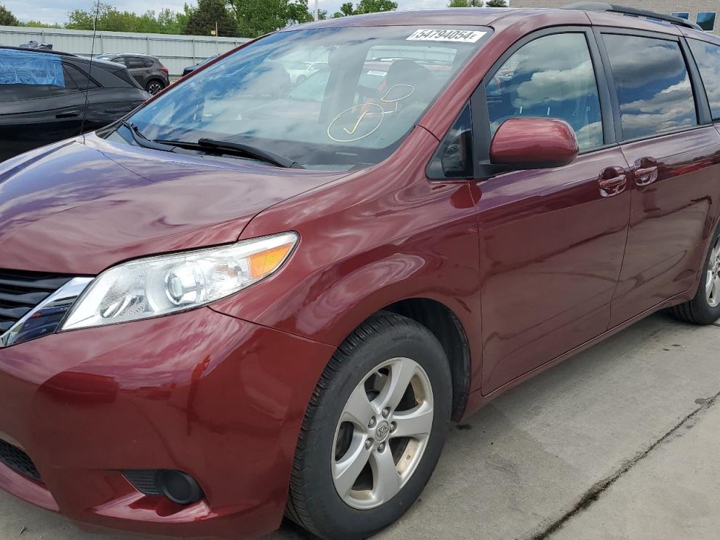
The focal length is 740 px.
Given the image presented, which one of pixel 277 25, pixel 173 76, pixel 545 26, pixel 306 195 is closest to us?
pixel 306 195

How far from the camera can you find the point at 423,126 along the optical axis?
2484 millimetres

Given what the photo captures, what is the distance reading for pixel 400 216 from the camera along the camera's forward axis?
90.6 inches

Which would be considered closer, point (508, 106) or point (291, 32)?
point (508, 106)

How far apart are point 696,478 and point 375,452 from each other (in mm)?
1415

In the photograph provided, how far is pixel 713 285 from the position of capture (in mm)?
4595

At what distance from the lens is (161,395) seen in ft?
6.02

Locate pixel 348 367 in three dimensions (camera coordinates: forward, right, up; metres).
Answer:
(2.12, -0.03, -0.28)

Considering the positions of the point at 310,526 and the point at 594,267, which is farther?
the point at 594,267

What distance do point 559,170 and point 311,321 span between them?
1.42 meters

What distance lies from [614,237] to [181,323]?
210 cm

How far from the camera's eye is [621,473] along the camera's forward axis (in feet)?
9.62

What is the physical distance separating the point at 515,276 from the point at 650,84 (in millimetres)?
1579

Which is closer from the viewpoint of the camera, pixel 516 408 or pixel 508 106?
pixel 508 106

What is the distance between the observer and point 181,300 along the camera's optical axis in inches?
75.4

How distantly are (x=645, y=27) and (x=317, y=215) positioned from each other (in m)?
2.55

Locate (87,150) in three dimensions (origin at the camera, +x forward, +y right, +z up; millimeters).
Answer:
(2818, -1042, 456)

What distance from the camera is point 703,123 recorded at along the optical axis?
4.09 m

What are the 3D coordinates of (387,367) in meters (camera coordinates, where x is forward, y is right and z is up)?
(2.31, 0.09, -0.30)

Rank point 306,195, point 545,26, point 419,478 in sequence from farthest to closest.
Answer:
point 545,26
point 419,478
point 306,195

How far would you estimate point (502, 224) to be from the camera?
2.64 meters

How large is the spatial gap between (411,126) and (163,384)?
1207mm

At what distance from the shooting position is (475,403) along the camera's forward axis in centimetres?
277
